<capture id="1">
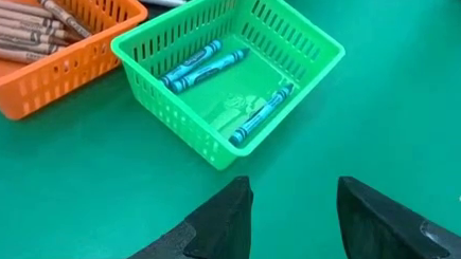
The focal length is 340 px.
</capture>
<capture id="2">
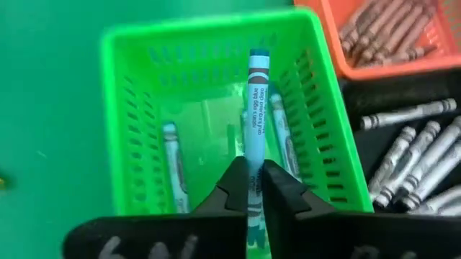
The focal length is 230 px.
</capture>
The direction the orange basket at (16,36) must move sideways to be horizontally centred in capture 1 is right.
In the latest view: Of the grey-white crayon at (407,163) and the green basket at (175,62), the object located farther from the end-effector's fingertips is the grey-white crayon.
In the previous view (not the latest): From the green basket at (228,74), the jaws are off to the right as seen in the photo.
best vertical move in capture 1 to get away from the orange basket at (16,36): down
